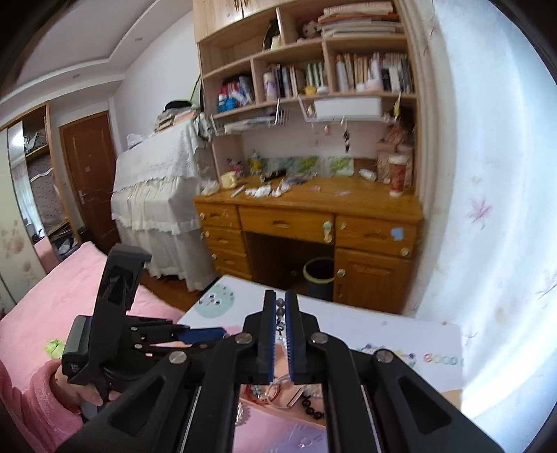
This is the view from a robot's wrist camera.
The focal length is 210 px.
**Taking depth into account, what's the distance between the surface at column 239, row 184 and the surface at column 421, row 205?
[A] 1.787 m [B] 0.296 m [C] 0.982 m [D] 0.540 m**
[C]

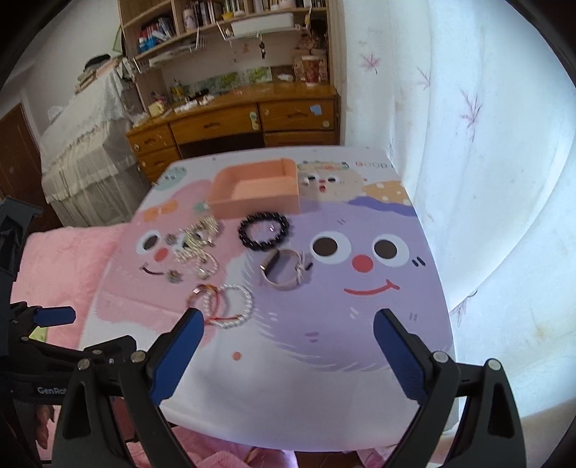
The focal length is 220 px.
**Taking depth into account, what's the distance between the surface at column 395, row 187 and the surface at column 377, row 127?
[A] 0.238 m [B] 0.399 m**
[A]

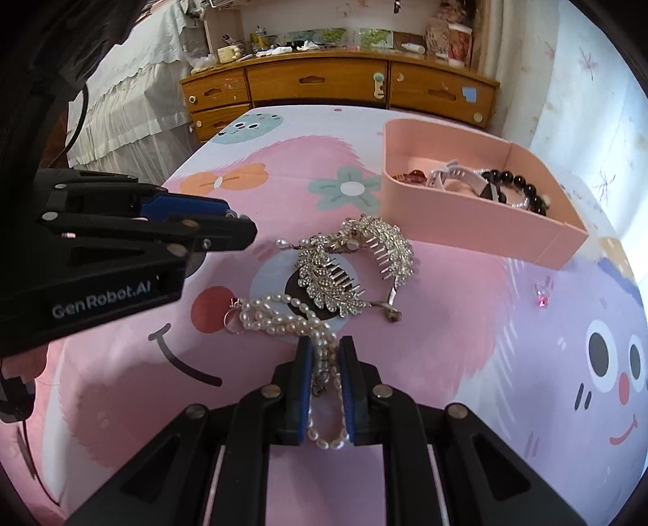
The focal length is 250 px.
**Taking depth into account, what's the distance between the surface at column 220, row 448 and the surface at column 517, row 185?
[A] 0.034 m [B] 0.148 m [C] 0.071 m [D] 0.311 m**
[D]

